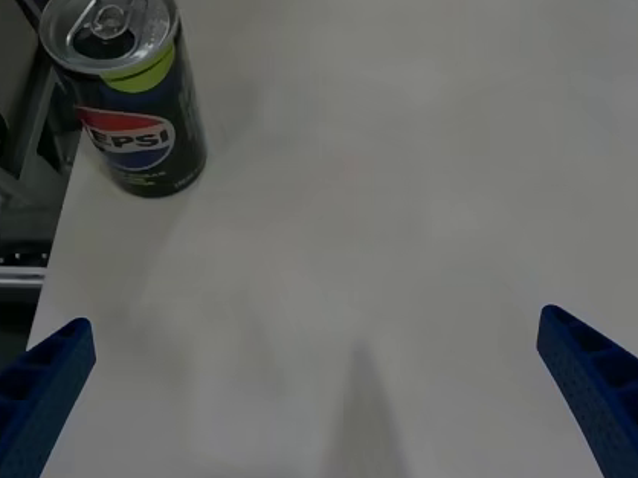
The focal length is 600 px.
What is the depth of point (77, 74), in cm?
21.4
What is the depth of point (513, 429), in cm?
25.1
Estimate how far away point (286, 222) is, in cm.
29.5
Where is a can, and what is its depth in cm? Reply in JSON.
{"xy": [124, 58], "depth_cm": 21.5}
